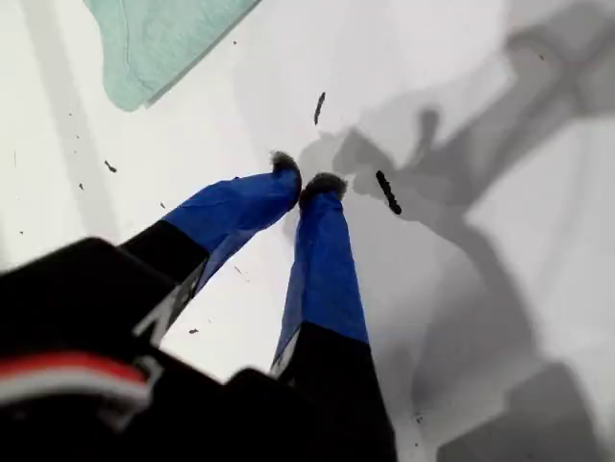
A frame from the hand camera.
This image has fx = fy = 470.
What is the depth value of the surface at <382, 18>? It's roughly 0.164m from the lens.
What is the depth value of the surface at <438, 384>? It's roughly 0.176m from the lens.
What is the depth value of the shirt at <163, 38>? It's roughly 0.206m from the lens.
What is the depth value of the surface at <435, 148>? It's roughly 0.162m from the lens.
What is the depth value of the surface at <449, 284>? It's roughly 0.168m from the lens.
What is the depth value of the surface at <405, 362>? It's roughly 0.182m from the lens.
